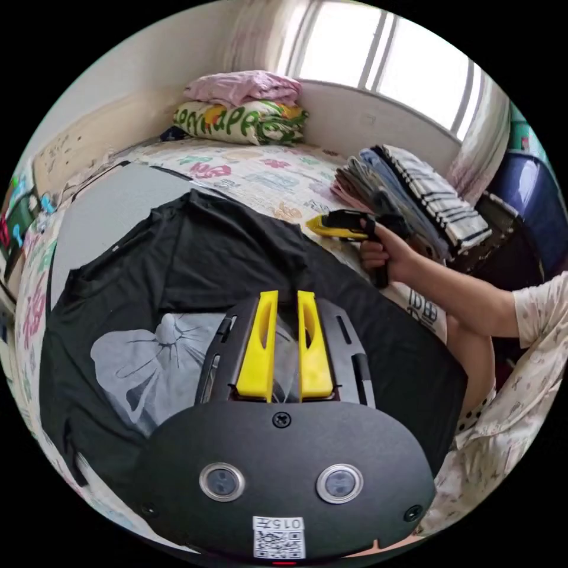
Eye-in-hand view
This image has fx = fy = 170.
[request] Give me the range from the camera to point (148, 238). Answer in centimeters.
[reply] roughly 25.0 centimeters
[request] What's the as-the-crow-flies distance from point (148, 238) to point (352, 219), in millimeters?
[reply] roughly 399 millimeters
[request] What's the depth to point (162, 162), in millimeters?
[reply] roughly 557 millimeters
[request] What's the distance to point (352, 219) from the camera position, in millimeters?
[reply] roughly 284 millimeters
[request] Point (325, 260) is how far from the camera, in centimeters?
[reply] roughly 30.0 centimeters
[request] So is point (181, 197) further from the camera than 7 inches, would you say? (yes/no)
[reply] yes
